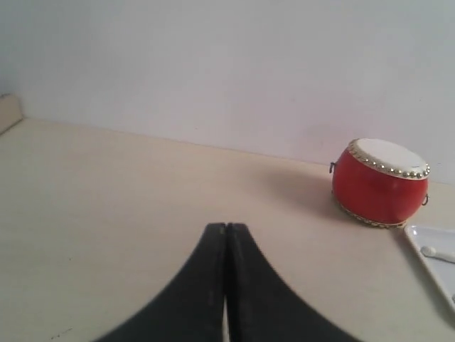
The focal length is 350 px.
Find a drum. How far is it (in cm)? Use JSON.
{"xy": [380, 182], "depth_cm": 50.9}
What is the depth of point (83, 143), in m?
0.62
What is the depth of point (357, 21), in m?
0.59
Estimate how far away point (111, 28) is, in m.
0.59
